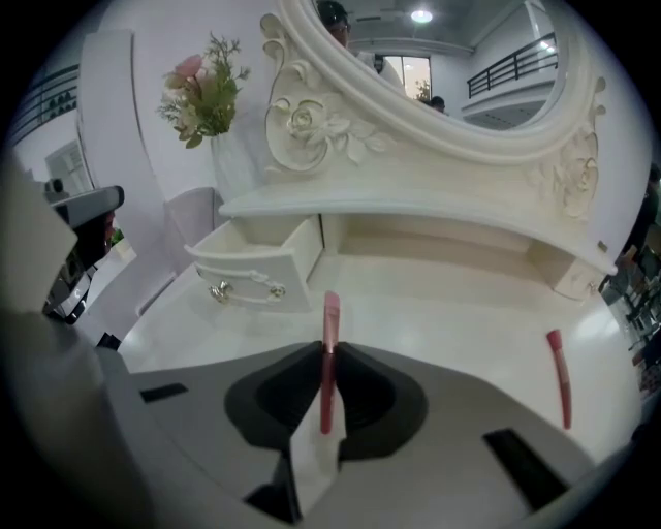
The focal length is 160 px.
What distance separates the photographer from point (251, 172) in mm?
264

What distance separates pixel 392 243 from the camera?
243 millimetres

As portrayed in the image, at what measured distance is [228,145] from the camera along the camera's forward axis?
20.8cm

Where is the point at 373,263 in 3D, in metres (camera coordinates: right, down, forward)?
(0.056, -0.002, 0.212)

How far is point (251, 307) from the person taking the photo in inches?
6.34

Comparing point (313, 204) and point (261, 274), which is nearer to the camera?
point (261, 274)

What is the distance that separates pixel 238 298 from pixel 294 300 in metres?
0.07

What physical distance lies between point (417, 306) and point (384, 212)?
0.348 ft

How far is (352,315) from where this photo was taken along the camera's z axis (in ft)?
0.51

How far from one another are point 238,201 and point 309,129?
0.517ft

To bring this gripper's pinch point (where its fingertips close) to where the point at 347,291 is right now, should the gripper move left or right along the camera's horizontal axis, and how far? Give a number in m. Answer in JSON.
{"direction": "right", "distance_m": 0.024}

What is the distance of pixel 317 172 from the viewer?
246 mm

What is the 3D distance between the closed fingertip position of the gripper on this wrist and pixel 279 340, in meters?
0.06

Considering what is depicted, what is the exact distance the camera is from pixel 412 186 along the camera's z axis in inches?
8.46

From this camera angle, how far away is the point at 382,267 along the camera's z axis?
205mm

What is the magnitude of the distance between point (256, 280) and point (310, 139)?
8.76 inches

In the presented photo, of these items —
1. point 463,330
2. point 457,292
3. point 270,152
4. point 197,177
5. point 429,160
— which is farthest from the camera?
point 197,177

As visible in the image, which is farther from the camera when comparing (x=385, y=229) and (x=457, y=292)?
(x=385, y=229)

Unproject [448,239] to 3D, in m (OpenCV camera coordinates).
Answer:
(0.207, -0.048, 0.238)

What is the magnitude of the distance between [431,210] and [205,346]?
28.3 cm

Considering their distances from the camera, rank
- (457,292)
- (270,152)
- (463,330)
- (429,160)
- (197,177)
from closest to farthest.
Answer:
(463,330)
(457,292)
(429,160)
(270,152)
(197,177)

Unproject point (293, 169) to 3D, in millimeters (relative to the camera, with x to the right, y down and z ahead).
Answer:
(-70, -172, 250)

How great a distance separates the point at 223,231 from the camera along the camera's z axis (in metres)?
0.20

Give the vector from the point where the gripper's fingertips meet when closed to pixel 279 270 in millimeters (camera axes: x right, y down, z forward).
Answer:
(-37, -49, 16)

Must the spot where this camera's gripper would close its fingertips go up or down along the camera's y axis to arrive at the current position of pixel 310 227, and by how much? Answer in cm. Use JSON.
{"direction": "up", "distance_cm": 9.7}

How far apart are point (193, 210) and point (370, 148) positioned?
561mm
